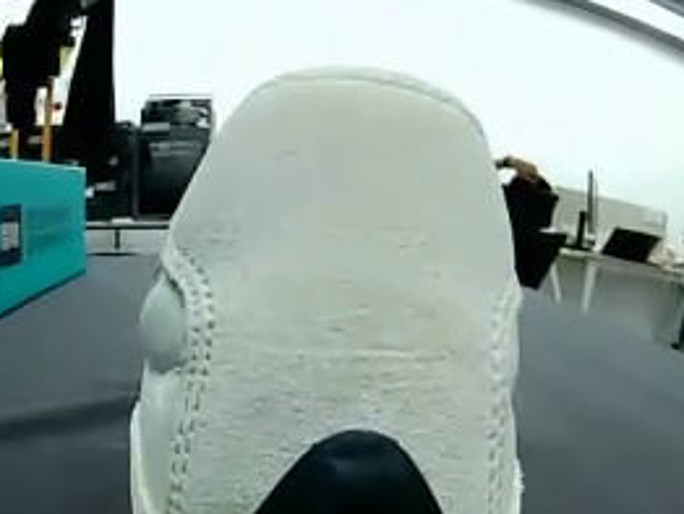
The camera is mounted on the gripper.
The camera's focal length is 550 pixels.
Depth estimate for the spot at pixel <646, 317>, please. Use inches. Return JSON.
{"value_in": 137.3}
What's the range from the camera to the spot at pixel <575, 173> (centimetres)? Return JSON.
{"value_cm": 345.5}
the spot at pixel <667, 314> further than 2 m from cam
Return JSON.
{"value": true}
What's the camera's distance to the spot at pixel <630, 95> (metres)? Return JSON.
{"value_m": 3.452}
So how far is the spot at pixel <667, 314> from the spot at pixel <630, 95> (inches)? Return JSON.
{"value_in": 62.1}
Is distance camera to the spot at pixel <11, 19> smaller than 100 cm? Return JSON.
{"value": false}
